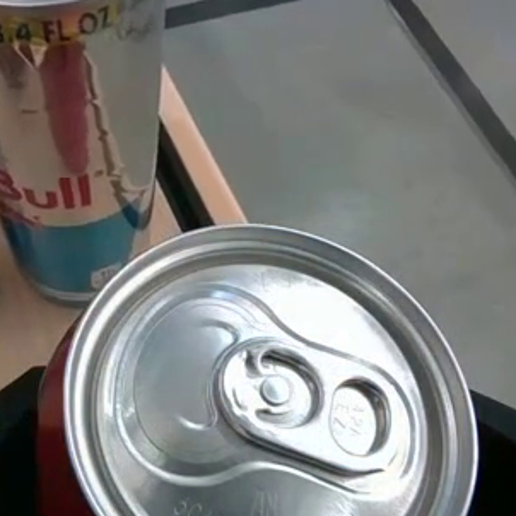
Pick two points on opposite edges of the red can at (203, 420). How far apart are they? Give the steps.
Actual span ≈ 5.9 cm
Opposite edges: (40, 420), (472, 420)
Span in pixels = 472 - 40 = 432 px
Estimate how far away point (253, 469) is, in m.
0.067
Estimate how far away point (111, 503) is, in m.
0.063
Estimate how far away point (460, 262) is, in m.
1.267
